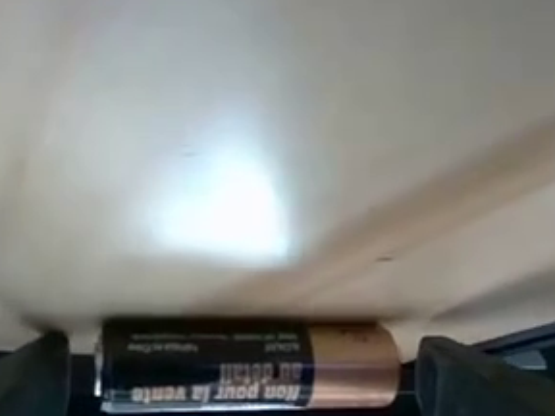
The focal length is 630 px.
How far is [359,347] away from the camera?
5.11 inches

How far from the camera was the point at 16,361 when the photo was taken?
0.082 meters

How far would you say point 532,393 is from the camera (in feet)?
0.268

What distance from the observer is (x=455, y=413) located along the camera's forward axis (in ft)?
0.305

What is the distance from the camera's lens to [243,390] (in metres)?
0.119

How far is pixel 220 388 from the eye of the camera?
0.385 ft

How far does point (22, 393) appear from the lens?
3.01 inches
